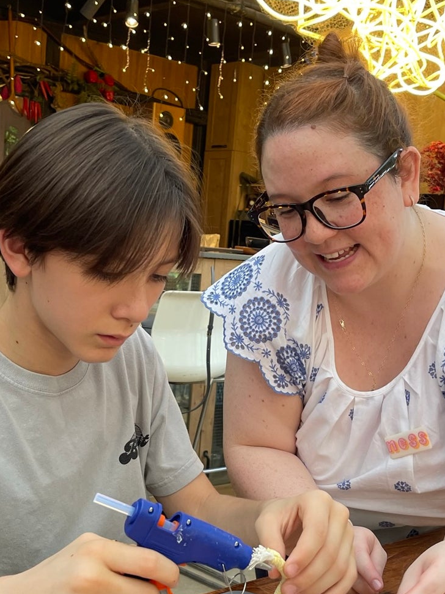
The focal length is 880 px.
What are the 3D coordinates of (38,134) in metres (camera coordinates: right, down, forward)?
(-0.23, -0.20, 1.11)

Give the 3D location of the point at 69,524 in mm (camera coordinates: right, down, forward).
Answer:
(-205, 304, 1162)

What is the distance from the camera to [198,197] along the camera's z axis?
46.6 inches

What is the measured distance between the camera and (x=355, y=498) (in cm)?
140

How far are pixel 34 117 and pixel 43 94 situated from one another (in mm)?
347

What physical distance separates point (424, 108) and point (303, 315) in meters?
6.23

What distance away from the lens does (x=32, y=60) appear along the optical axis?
7484 mm

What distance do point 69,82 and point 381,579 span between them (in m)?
7.09

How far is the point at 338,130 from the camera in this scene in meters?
1.24

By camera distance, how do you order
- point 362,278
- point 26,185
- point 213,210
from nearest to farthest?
point 26,185 < point 362,278 < point 213,210

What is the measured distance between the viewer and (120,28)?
791 centimetres

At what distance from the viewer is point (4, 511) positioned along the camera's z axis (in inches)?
43.0

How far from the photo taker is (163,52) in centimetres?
844

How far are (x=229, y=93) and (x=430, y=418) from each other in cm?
806

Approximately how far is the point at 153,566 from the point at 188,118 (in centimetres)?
862

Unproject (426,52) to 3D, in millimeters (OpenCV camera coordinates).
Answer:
(1100, -1313, 4749)

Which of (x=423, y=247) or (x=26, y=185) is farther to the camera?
(x=423, y=247)

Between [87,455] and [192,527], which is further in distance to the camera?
[87,455]

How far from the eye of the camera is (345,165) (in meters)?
1.23

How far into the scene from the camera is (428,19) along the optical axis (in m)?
4.40

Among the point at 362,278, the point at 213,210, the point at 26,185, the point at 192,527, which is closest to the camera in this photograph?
the point at 192,527

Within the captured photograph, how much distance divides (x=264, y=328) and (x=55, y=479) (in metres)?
0.45
